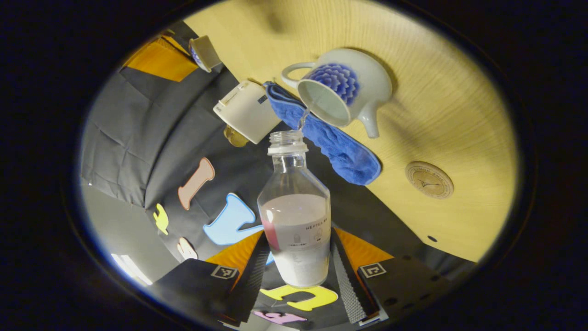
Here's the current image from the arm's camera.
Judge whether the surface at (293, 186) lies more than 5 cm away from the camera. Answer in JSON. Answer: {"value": true}
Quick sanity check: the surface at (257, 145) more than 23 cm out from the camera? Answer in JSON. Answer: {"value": true}
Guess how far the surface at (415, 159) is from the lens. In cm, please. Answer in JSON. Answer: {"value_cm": 18.1}
